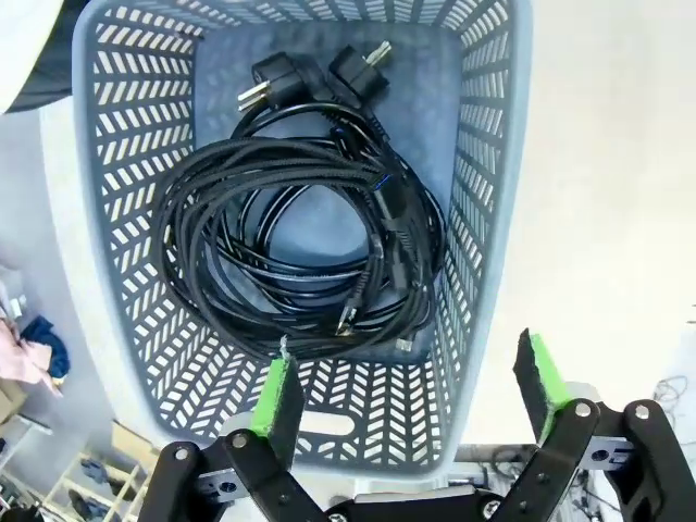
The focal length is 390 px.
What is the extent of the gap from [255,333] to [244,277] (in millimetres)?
53

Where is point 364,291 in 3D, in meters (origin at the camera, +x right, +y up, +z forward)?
(0.011, -0.018, 0.292)

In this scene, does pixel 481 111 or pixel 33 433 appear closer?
pixel 481 111

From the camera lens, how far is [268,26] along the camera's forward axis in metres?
0.246

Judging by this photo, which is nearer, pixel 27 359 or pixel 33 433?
pixel 27 359

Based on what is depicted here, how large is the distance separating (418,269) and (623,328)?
230 millimetres

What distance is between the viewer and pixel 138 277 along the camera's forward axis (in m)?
0.242

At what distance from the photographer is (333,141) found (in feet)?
0.833

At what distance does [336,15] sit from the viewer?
22.7 centimetres

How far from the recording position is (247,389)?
32.1cm

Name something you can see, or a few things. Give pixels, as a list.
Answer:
- cables [300, 246]

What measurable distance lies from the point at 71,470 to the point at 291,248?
321.8 centimetres

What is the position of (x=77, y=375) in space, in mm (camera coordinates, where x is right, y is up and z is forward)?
(-1649, -658, 1935)

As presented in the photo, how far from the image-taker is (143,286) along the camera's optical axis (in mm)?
248

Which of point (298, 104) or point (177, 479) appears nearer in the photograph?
point (177, 479)

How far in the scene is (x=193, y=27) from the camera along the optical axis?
8.97 inches

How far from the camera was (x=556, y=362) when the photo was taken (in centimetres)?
33.9

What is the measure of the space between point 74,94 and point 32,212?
193.1 centimetres
